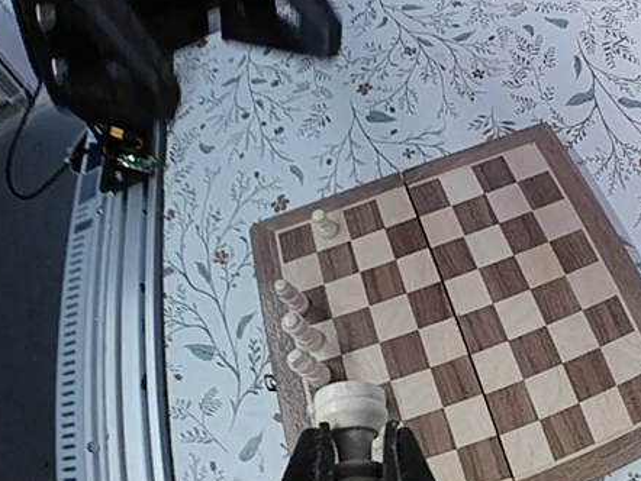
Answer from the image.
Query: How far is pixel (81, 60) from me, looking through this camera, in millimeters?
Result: It's about 146mm away.
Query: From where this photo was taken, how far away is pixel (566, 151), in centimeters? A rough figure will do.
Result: Around 38cm.
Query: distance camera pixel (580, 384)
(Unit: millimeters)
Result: About 294mm.
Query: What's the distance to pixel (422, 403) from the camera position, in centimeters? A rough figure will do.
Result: Roughly 32cm from the viewpoint.
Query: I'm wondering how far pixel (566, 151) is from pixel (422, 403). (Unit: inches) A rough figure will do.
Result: They're about 10in apart.
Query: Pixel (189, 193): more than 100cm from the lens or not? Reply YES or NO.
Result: NO.
